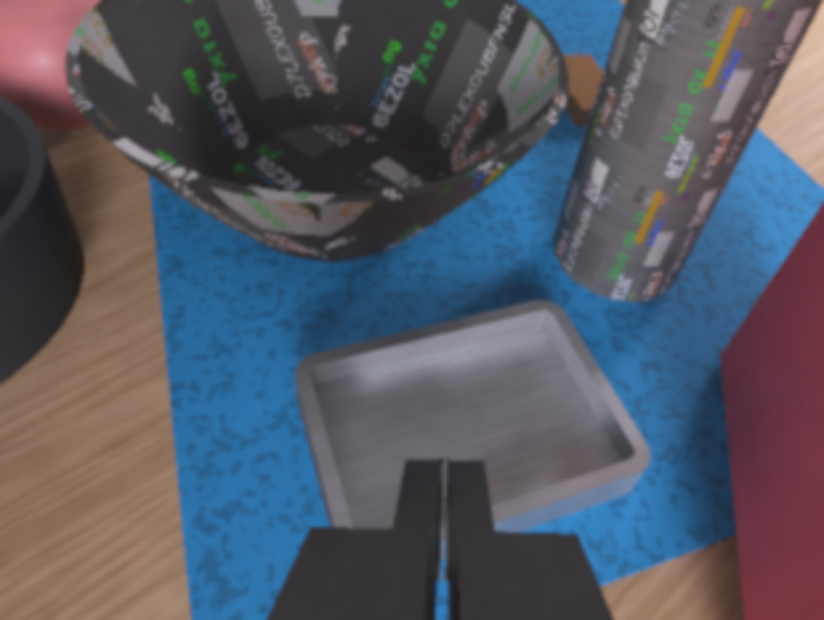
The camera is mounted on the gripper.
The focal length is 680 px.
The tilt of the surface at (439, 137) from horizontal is 55°.
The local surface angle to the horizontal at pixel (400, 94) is 55°.
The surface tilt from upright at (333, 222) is 29°.
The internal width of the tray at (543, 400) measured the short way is 60 millimetres.
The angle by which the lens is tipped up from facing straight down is 39°.
